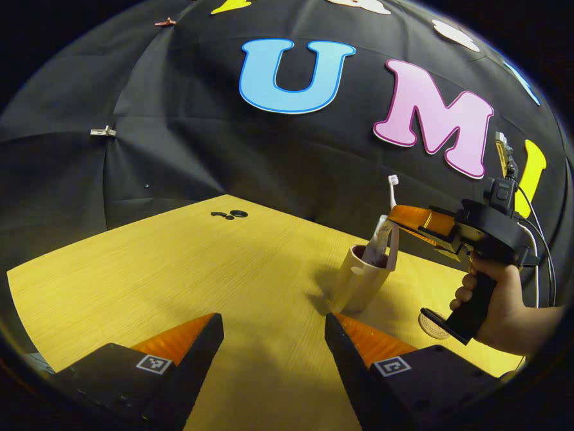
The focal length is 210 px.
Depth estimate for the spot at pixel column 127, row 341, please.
136 millimeters
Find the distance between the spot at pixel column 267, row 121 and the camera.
524 millimeters
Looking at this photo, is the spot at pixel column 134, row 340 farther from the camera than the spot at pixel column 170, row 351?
Yes
